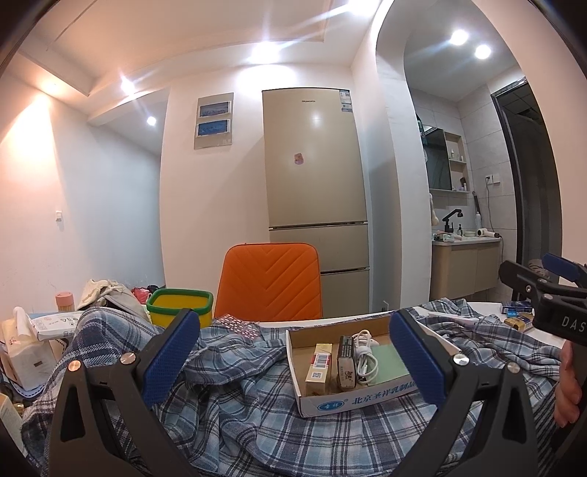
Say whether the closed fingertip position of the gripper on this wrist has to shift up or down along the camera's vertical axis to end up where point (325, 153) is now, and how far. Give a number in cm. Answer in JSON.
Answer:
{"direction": "up", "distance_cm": 51.2}

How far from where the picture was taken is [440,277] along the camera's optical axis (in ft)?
4.201

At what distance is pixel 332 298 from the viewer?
114.8 cm

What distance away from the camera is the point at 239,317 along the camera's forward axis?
2.387 ft

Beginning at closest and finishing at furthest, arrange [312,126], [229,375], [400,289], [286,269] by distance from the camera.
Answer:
[229,375] → [286,269] → [312,126] → [400,289]

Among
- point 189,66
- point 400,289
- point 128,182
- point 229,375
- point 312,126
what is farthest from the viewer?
point 128,182

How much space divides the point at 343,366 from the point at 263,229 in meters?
1.431

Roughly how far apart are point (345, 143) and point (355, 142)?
0.199ft

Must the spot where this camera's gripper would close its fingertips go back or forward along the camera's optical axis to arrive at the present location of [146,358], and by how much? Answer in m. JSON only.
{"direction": "back", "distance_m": 0.070}

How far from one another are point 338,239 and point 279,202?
0.355m

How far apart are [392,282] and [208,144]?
1.671m

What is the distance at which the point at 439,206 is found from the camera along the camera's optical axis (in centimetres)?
164.6

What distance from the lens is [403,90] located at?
115.0 centimetres

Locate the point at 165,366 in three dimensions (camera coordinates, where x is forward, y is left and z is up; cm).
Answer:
(6.5, 4.8, -4.5)

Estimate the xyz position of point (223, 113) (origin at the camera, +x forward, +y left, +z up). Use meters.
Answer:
(1.526, 0.556, 1.055)

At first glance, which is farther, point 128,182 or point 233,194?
point 128,182

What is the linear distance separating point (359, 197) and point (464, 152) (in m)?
1.555

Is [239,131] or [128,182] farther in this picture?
[128,182]

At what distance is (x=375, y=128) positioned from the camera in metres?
1.372

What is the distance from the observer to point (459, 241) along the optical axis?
1222mm

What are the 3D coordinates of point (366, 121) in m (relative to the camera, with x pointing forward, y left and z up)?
(1.508, -0.577, 0.970)

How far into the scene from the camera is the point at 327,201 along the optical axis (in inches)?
43.88

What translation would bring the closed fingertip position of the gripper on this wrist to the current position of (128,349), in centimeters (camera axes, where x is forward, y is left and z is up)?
(0.8, 13.9, -5.4)

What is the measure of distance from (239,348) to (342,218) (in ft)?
3.006

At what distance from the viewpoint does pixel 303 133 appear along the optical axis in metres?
1.086

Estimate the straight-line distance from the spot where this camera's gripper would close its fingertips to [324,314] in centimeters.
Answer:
108.7
